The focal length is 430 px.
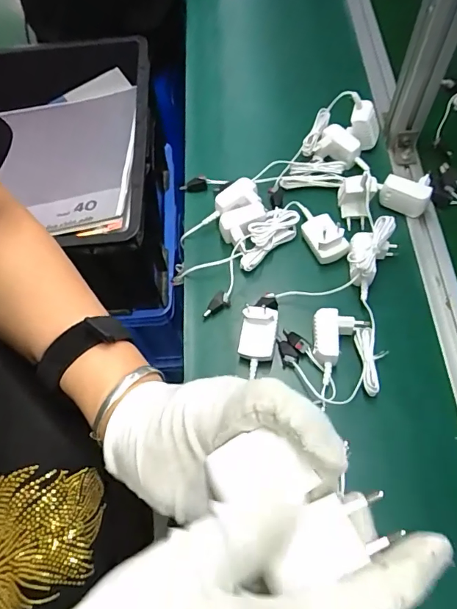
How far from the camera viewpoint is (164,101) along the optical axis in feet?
3.992

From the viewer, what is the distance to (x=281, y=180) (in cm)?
60.7

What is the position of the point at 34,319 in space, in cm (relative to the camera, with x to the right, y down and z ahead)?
(-12.7, 1.0, 28.5)

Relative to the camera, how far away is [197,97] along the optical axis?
1137mm

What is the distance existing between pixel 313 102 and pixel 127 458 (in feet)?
3.296

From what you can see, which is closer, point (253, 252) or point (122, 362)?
point (122, 362)

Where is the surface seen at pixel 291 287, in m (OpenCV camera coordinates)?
(0.077, -0.020, 0.531)

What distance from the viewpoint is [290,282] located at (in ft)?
1.764

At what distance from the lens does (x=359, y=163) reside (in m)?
0.615

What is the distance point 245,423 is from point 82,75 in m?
0.789

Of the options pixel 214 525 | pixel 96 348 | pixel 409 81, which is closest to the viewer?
pixel 214 525

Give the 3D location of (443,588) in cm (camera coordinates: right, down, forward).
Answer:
(20.2, 26.8, 40.8)

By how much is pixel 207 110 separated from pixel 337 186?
69.4 centimetres

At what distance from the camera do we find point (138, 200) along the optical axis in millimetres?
563

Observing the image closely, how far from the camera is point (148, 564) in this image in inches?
6.81

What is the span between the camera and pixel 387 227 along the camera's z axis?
1.695ft

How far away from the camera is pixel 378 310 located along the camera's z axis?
1.781 feet

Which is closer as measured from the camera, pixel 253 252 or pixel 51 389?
pixel 51 389

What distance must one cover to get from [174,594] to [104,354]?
0.152 m

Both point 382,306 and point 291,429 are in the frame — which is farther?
point 382,306

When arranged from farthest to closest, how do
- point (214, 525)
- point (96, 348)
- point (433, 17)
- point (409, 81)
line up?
point (409, 81) → point (433, 17) → point (96, 348) → point (214, 525)

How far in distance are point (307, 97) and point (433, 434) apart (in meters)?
0.841

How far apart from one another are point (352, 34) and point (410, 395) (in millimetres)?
726
